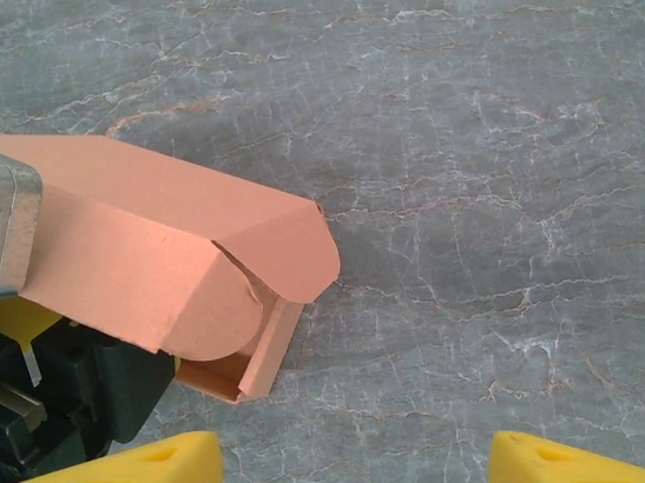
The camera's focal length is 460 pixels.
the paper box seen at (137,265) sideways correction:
7 centimetres left
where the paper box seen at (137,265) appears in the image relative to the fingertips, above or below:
above
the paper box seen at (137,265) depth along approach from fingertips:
7 centimetres
